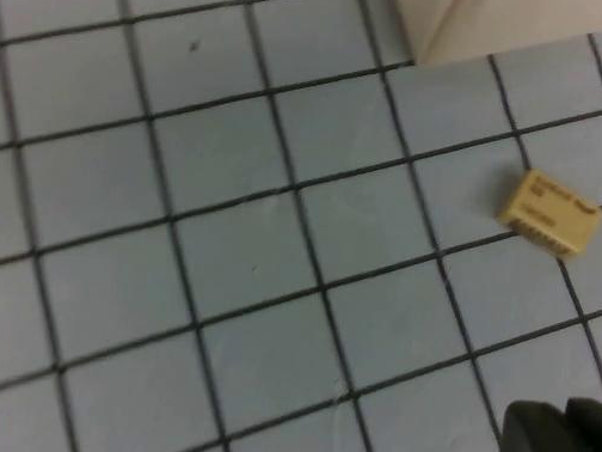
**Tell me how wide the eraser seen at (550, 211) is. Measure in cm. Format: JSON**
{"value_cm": 3.8}

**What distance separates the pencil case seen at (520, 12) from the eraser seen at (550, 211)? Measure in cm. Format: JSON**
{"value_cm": 8.3}

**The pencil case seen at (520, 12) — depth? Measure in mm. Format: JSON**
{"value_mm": 293}

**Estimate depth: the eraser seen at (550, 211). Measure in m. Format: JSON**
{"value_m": 0.311}

